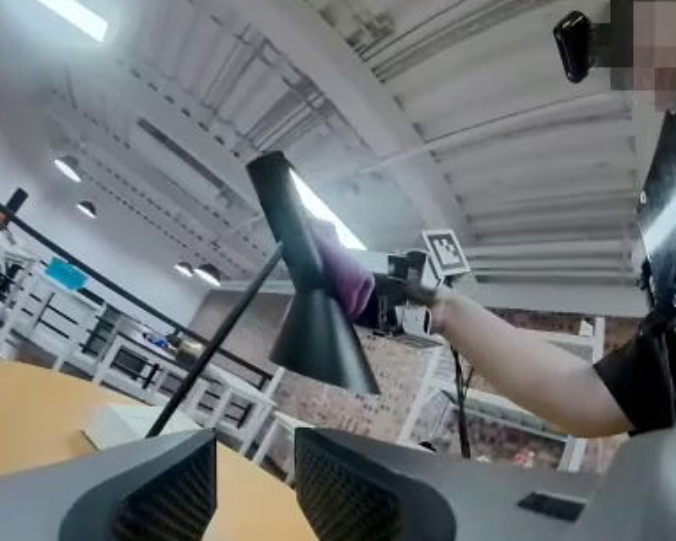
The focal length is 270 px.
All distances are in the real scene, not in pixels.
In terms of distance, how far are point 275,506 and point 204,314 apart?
506.9 cm

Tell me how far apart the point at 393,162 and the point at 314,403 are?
99.27 inches

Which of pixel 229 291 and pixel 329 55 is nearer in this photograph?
pixel 329 55

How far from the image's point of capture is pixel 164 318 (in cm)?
252.9

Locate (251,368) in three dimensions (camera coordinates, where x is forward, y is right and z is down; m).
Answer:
(3.111, -1.056, 1.244)

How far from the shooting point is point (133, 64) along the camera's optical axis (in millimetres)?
1918

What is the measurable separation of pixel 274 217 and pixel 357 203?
8.941ft

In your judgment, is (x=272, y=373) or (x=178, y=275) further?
(x=178, y=275)

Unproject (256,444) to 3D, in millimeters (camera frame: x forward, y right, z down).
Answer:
(2844, -914, 2191)

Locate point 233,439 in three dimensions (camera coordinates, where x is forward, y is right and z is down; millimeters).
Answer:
(2763, -1194, 2111)

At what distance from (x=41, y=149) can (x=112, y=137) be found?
5.613 ft

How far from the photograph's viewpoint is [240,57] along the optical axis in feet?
5.863

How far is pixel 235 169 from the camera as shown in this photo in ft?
9.503

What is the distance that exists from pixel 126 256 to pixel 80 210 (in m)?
1.256

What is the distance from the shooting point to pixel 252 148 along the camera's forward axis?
2684 millimetres

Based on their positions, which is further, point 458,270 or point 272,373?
point 272,373

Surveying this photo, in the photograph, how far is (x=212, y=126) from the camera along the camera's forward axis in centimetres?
255.7

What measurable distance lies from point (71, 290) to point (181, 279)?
3.583 m

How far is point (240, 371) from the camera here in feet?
12.792

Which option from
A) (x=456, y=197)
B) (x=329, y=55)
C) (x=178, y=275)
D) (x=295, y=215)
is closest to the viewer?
(x=295, y=215)

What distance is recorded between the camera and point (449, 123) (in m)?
1.856

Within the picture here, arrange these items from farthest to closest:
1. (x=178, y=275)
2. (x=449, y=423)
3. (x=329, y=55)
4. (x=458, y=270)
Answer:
(x=178, y=275) → (x=449, y=423) → (x=329, y=55) → (x=458, y=270)

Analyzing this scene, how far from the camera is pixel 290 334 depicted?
0.282 metres
